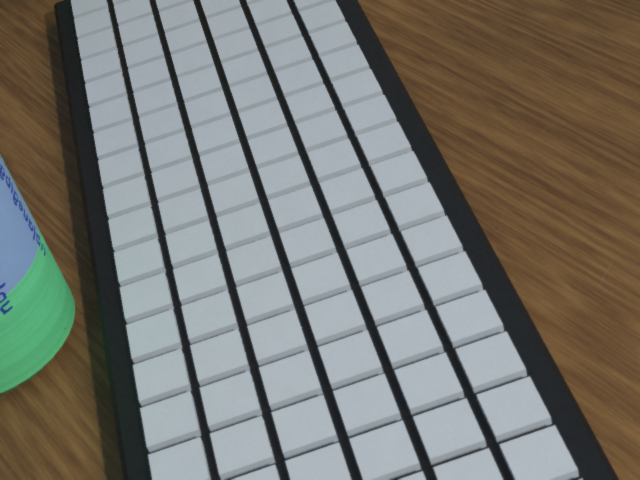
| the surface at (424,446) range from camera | 341 mm |
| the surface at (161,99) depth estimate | 497 mm |
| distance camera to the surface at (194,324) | 396 mm |
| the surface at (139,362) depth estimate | 393 mm |
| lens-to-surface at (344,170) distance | 438 mm |
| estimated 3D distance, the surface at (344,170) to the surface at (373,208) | 26 mm |
